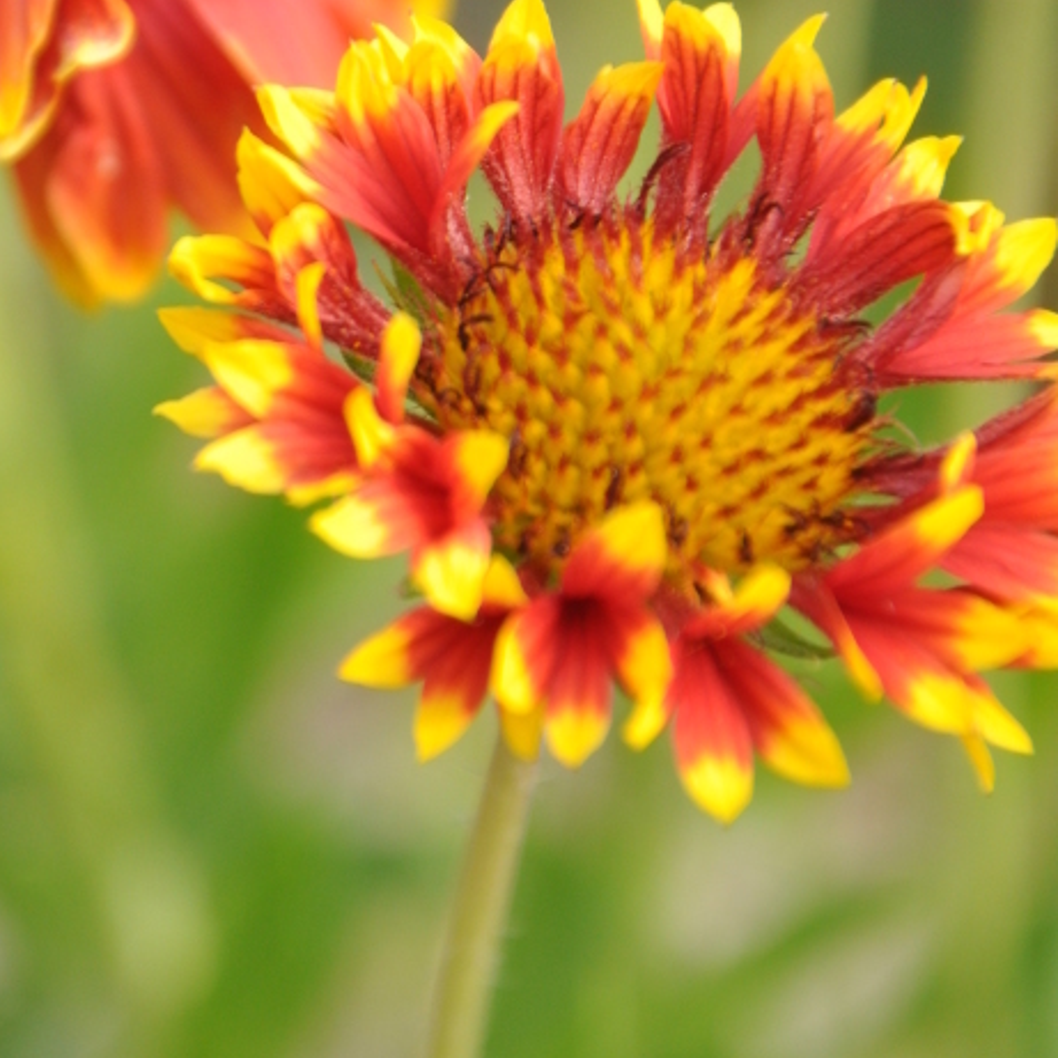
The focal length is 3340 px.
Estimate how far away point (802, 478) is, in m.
0.186
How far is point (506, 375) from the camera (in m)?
0.184
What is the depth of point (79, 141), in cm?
20.3
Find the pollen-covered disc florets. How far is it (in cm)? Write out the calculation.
Location: (650, 395)
Edge pixels: (430, 322), (857, 471)
Span in pixels = √((857 − 430)² + (471 − 322)²) = 452 px
Physical span ≈ 2.5 cm
Distance from the camera = focal length × physical span / span in pixels = 3340 × 2.5 / 452 = 18.5 cm
